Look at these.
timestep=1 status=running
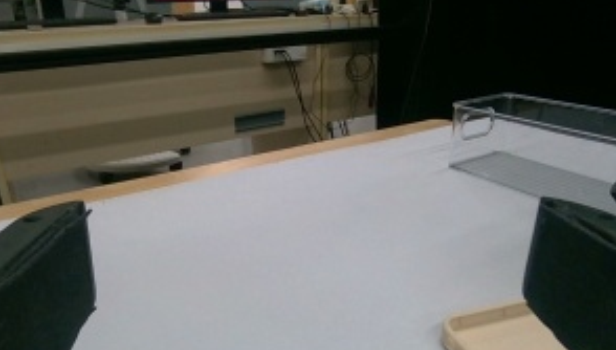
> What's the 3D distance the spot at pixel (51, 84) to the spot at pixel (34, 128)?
Close to 0.14 metres.
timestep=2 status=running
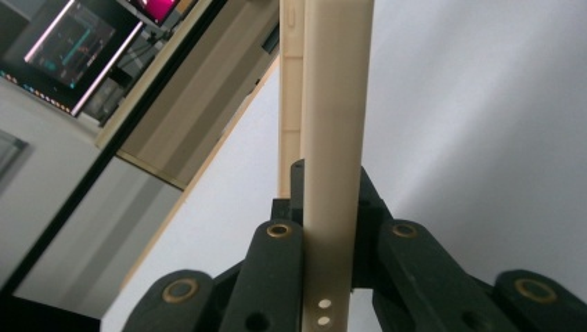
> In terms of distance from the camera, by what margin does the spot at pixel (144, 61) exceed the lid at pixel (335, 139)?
The spot at pixel (144, 61) sits 1.95 metres further back.
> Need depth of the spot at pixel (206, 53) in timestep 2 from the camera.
1.38 metres from the camera.
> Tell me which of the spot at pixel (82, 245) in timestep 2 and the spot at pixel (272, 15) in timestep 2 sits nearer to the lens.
The spot at pixel (82, 245) in timestep 2 sits closer.
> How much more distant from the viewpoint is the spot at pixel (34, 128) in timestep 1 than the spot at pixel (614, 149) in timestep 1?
The spot at pixel (34, 128) in timestep 1 sits 0.88 metres further back.
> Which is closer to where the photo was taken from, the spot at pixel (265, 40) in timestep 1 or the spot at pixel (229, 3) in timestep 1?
It looks like the spot at pixel (265, 40) in timestep 1 is nearer.
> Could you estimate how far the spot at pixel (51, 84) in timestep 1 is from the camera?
Roughly 1.28 metres.
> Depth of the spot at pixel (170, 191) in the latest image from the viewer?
The spot at pixel (170, 191) in the latest image sits about 1.42 metres away.
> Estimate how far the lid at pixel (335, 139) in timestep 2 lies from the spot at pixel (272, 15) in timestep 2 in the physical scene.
roughly 1.60 metres
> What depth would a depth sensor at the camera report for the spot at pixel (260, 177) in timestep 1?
0.51 metres from the camera.
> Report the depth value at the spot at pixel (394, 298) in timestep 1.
It's about 0.30 metres away.
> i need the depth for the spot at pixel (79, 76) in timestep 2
1.49 metres or so.
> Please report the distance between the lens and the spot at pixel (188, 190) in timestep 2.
0.51 metres, roughly.
